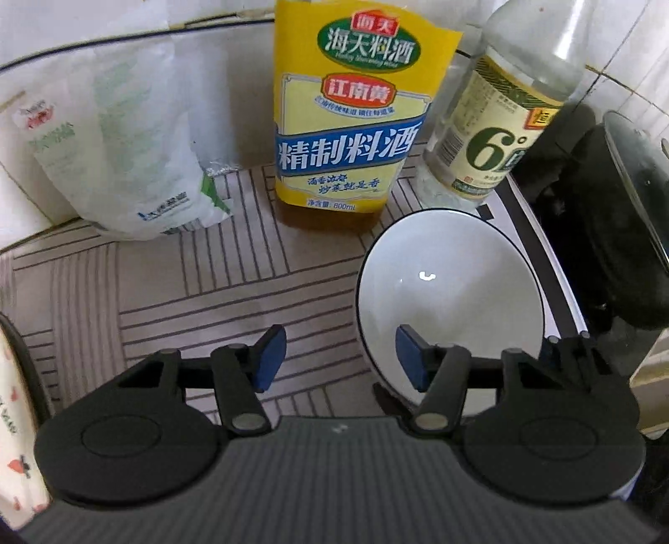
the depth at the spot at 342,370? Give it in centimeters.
18.6 cm.
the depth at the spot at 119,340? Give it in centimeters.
16.8 cm.
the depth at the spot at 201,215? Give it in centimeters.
19.0 cm.
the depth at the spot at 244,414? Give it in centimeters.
6.2 cm.
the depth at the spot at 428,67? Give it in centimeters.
10.1 cm.
